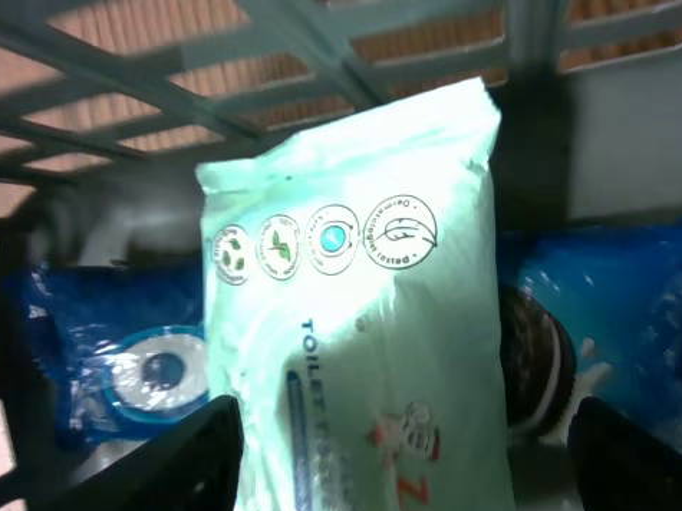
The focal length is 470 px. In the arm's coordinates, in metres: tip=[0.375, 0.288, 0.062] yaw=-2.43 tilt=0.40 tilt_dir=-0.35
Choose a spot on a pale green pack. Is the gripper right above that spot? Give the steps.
Pale green pack: at (356, 287)
Spot straight below the gripper: (397, 424)
Error right in the picture ≈ -0.006 m
Error up in the picture ≈ 0.029 m
Picture right, in the arm's axes = (cos(yaw), sin(yaw)) = (cos(-2.43), sin(-2.43)) = (-0.757, -0.653)
Picture up, in the arm's axes = (-sin(yaw), cos(yaw)) = (0.653, -0.757)
Move = error right × picture right + error up × picture up = -0.006 × (-0.757, -0.653) + 0.029 × (0.653, -0.757) = (0.023, -0.018) m
Target = tip + move = (0.375, 0.288) + (0.023, -0.018) = (0.398, 0.270) m
Length of the move = √(0.023² + (-0.018)²) = 0.029 m
Lined up (within 0.02 m)? 0.029 ≥ 0.02, so no
